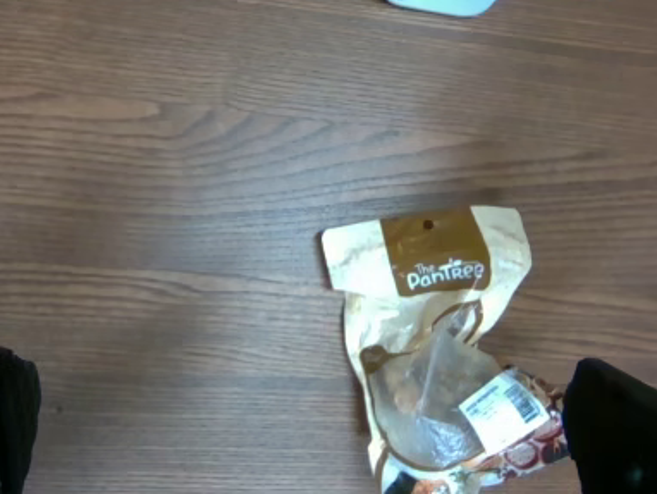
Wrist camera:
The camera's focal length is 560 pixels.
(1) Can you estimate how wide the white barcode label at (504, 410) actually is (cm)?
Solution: ~4.7 cm
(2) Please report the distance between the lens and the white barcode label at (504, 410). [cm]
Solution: ~36.8 cm
